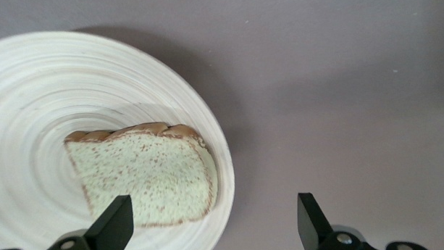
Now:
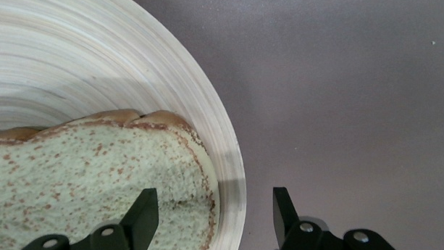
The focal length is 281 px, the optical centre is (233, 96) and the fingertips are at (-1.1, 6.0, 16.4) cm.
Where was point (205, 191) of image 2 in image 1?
[206, 176]
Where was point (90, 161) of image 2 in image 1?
[138, 154]
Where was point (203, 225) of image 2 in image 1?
[205, 196]
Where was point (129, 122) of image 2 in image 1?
[160, 132]
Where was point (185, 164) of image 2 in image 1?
[193, 159]
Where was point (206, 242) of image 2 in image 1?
[207, 206]
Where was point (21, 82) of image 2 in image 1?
[99, 105]
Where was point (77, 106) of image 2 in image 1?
[130, 119]
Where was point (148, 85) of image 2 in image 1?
[172, 109]
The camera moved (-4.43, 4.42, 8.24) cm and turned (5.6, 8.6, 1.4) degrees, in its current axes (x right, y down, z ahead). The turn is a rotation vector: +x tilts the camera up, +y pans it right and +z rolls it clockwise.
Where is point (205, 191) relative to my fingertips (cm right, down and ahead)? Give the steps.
In image 1: (206, 176)
Lens distortion: small
Without the rotation = (206, 176) rotated by (-5.6, -8.6, -1.4) degrees = (163, 210)
Disparity in x = 163 - 205 = -42 px
Pixels from centre = 163 - 233 = -70 px
Depth = (focal length * move right - pixels from centre * move ahead) / disparity = (281 * (-4.43) - (-70) * 8.24) / (-42) = (-1244.83 - (-576.8)) / (-42) = -668.03 / (-42) = 15.9 cm
Right of the camera = (x - centre x) * depth / focal length = (205 - 233) * 15.9 / 281 = -1.6 cm
Down from the camera = (y - centre y) * depth / focal length = (191 - 96) * 15.9 / 281 = 5.4 cm
From the fingertips = (right, down, depth) - fingertips = (-1.6, 5.4, 15.9) - (-1.1, 6.0, 16.4) = (-0.5, -0.6, -0.5) cm
Between the fingers? yes
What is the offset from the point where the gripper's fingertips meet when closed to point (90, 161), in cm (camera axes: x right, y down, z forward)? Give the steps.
In image 1: (138, 154)
Lens distortion: small
Without the rotation = (138, 154) rotated by (-5.6, -8.6, -1.4) degrees = (87, 191)
Disparity in y = 191 - 161 = 30 px
Pixels from centre = 191 - 96 = 95 px
Depth = (focal length * move down - pixels from centre * move ahead) / disparity = (281 * 4.42 - 95 * 8.24) / 30 = (1242.02 - 782.8) / 30 = 459.22 / 30 = 15.3 cm
Right of the camera = (x - centre x) * depth / focal length = (90 - 233) * 15.3 / 281 = -7.8 cm
Down from the camera = (y - centre y) * depth / focal length = (161 - 96) * 15.3 / 281 = 3.5 cm
From the fingertips = (right, down, depth) - fingertips = (-7.8, 3.5, 15.3) - (-1.1, 6.0, 16.4) = (-6.7, -2.5, -1.1) cm
Between the fingers? no
